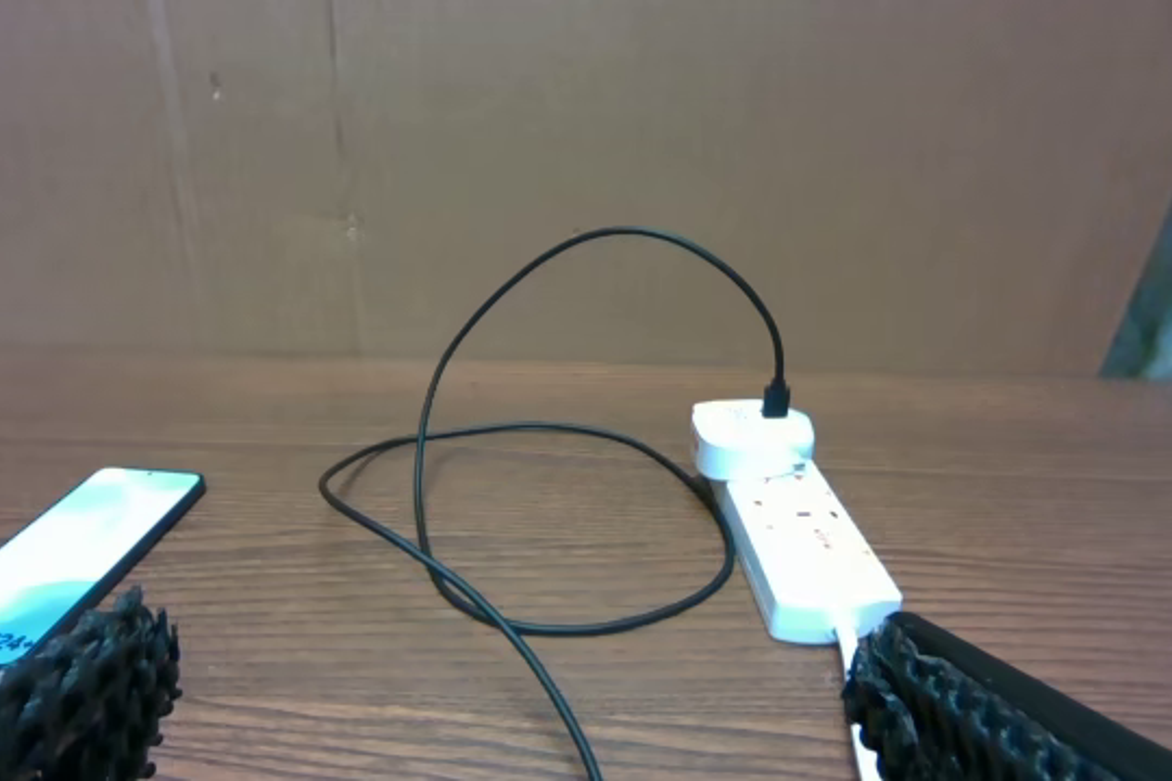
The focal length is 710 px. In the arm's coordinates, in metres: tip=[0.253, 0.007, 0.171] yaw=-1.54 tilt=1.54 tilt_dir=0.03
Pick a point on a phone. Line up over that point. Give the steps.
Phone: at (53, 571)
Going straight down, the gripper lands: below the picture
Error right in the picture ≈ -0.250 m
Error up in the picture ≈ 0.212 m
Picture right, in the arm's axes = (cos(yaw), sin(yaw)) = (cos(-1.54), sin(-1.54)) = (0.031, -1.000)
Picture up, in the arm's axes = (-sin(yaw), cos(yaw)) = (1.000, 0.031)
Move = error right · picture right + error up · picture up = -0.250 · (0.031, -1.000) + 0.212 · (1.000, 0.031) = (0.204, 0.257) m
Target = tip + move = (0.253, 0.007) + (0.204, 0.257) = (0.457, 0.264) m
Distance to move = √(0.204² + 0.257²) = 0.328 m
Lined up to begin with (within 0.02 m)? 0.328 ≥ 0.02, so no
